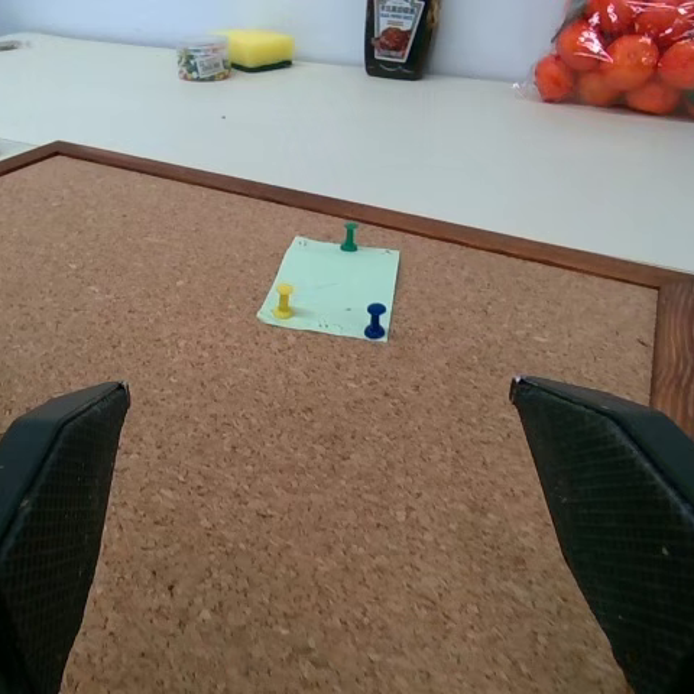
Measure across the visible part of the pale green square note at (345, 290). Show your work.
Actual size ~ 5.0 cm
Endpoints: (276, 280), (392, 297)
Apparent size = sqrt((392 - 276)**2 + (297 - 280)**2) = 117 px
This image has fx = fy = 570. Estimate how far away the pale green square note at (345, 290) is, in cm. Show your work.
Distance = focal length * actual size / apparent size = 570 * 5.0 / 117 = 24.4 cm
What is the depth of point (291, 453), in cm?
16.6
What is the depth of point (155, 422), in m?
0.177
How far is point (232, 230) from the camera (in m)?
0.291
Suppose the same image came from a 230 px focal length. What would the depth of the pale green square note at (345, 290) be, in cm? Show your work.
Distance = focal length * actual size / apparent size = 230 * 5.0 / 117 = 9.8 cm
